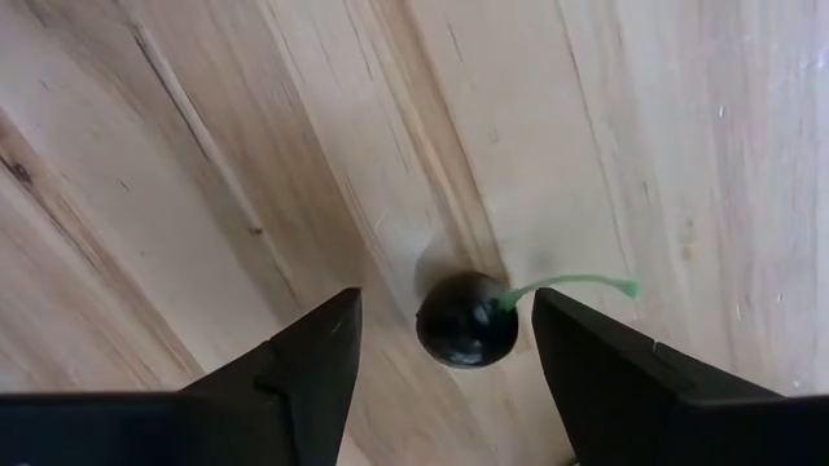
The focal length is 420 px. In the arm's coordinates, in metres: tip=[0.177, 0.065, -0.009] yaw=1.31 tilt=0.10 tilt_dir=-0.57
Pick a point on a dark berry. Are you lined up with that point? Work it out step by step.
Dark berry: at (468, 319)
Spot straight below the gripper: (456, 309)
Error right in the image ≈ 0.003 m
Error up in the image ≈ 0.002 m
Image right, in the arm's axes = (cos(yaw), sin(yaw)) = (cos(1.31), sin(1.31)) = (0.258, 0.966)
Image up, in the arm's axes = (-sin(yaw), cos(yaw)) = (-0.966, 0.258)
Move = error right × image right + error up × image up = 0.003 × (0.258, 0.966) + 0.002 × (-0.966, 0.258) = (-0.001, 0.003) m
Goal = tip + move = (0.177, 0.065) + (-0.001, 0.003) = (0.176, 0.068) m
Length of the move = √((-0.001)² + 0.003²) = 0.003 m
Lined up (within 0.02 m)? 0.003 < 0.02, so yes
